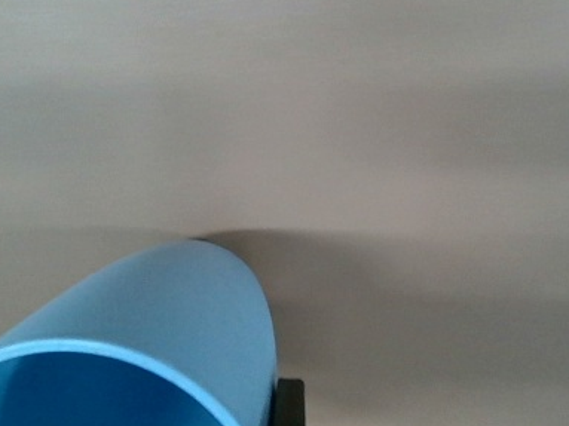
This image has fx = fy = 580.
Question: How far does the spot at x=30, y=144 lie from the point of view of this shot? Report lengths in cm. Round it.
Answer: 22 cm

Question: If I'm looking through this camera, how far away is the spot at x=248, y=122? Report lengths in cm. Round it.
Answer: 21 cm

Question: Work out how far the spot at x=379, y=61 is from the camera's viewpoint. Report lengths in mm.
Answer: 194 mm

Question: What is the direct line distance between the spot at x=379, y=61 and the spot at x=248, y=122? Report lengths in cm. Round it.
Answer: 5 cm

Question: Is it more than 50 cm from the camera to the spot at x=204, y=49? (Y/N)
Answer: N

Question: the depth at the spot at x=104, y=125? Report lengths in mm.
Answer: 217 mm

